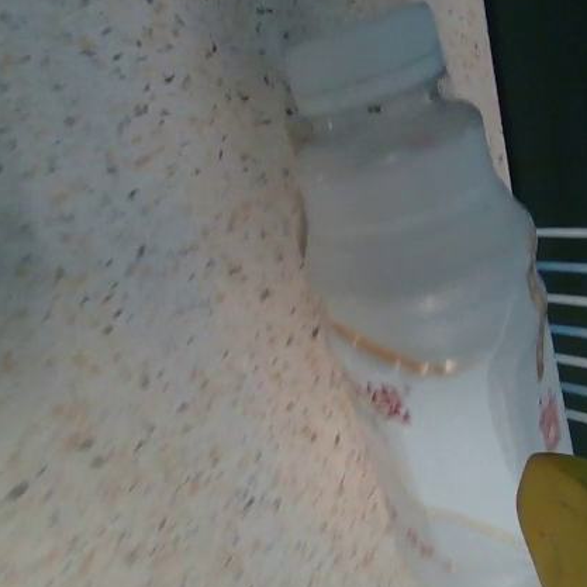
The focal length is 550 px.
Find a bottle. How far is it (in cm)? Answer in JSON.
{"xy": [423, 276], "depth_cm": 13.9}
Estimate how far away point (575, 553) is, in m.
0.08
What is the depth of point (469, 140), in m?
0.14
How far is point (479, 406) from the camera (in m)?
0.15
